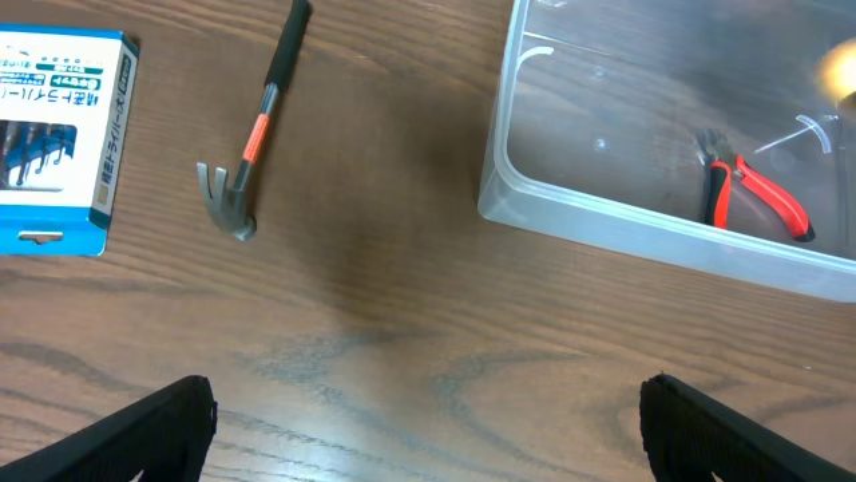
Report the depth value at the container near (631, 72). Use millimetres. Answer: Approximately 353 millimetres.
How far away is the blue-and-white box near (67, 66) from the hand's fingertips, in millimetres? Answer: Approximately 330 millimetres.
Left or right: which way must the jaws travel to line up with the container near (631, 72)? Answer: Right.
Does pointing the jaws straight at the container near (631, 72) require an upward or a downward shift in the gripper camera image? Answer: Up.
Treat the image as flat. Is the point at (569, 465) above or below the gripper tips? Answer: Below.
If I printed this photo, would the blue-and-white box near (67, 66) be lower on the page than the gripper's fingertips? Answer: No.
